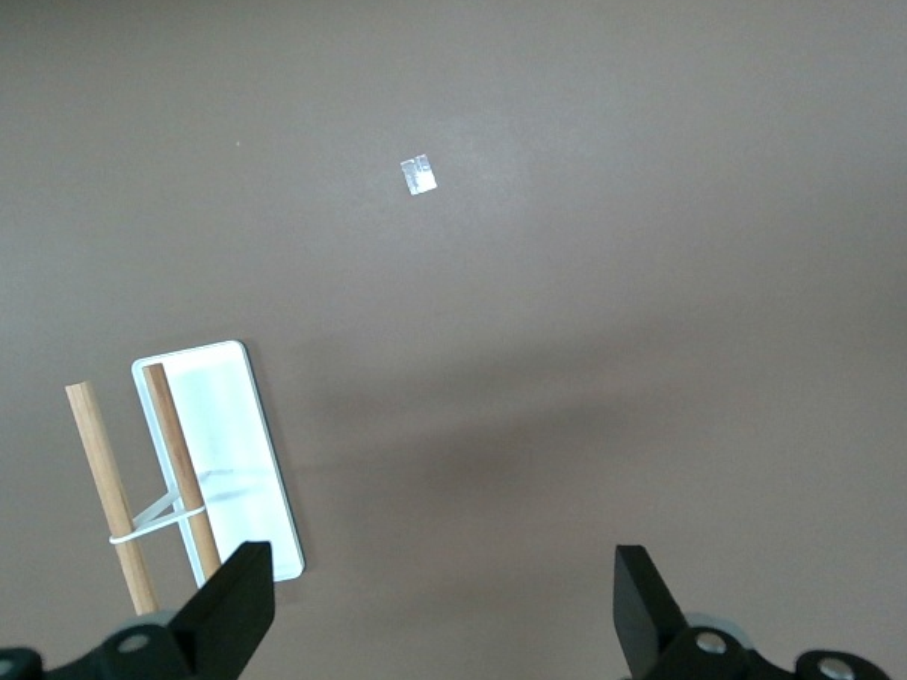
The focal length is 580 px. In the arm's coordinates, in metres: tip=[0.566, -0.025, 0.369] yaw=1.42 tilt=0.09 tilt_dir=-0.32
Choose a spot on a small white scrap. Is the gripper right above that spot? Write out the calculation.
Small white scrap: pixel (419, 175)
Where the gripper would land: (477, 333)
Offset right in the image ≈ -0.048 m
Offset up in the image ≈ 0.141 m
Image right, in the arm's axes = (cos(yaw), sin(yaw)) = (cos(1.42), sin(1.42)) = (0.150, 0.989)
Image up, in the arm's axes = (-sin(yaw), cos(yaw)) = (-0.989, 0.150)
Move = offset right × image right + offset up × image up = -0.048 × (0.150, 0.989) + 0.141 × (-0.989, 0.150) = (-0.147, -0.026) m
Goal = tip + move = (0.566, -0.025) + (-0.147, -0.026) = (0.419, -0.051) m
Distance to move = √((-0.147)² + (-0.026)²) = 0.149 m
Lined up (within 0.02 m)? 0.149 ≥ 0.02, so no
